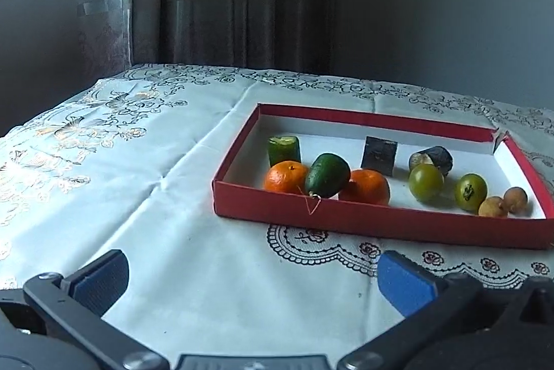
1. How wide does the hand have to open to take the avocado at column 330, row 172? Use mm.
About 31 mm.
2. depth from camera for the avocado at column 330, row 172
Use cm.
About 28.8 cm.
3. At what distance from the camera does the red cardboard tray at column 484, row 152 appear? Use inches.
About 16.3 in.
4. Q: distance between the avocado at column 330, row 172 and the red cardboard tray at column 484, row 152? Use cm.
About 26.4 cm.
